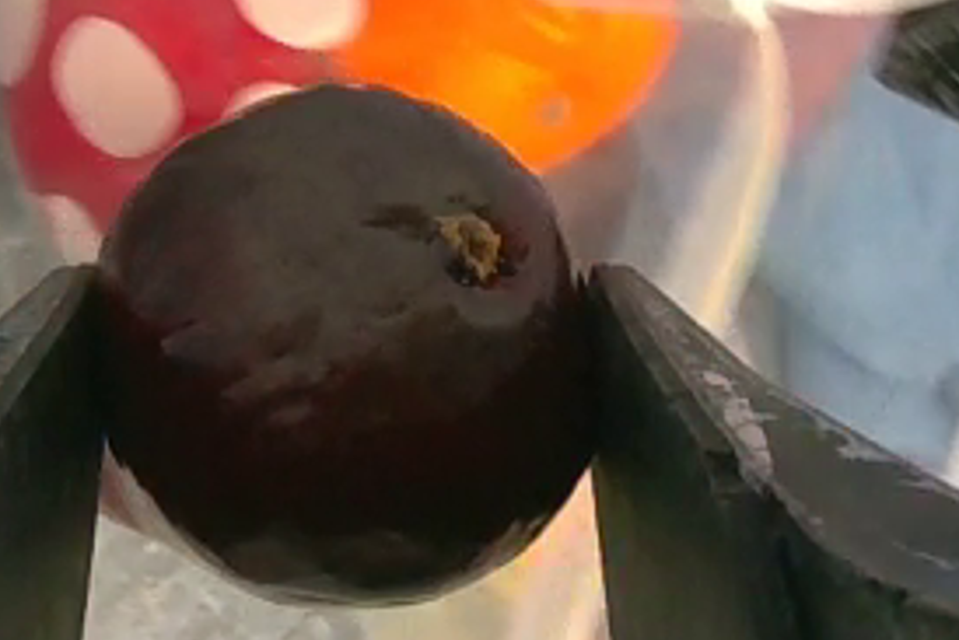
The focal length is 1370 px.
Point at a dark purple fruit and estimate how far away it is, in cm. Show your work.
Pixel: (341, 295)
Endpoints: (329, 85), (365, 602)
Size in the image = sqrt((365 - 329)^2 + (602 - 85)^2) = 518 px
True size ≈ 4.9 cm
Depth = focal length * true size / size in the image = 1370 * 4.9 / 518 = 13.0 cm
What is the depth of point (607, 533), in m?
0.132
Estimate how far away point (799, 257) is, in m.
0.508
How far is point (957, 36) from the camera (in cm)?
20.5
